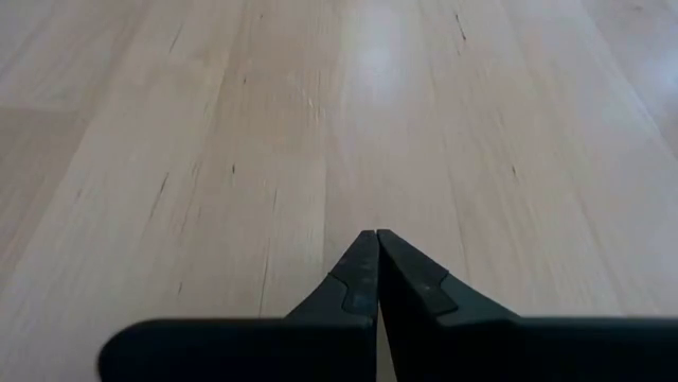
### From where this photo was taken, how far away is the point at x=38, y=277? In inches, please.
4.1

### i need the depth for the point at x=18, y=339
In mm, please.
95

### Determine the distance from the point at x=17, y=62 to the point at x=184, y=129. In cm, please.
9.1

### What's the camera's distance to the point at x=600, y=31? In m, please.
0.177

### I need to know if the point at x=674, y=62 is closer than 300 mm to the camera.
Yes.

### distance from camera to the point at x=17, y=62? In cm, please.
15.2

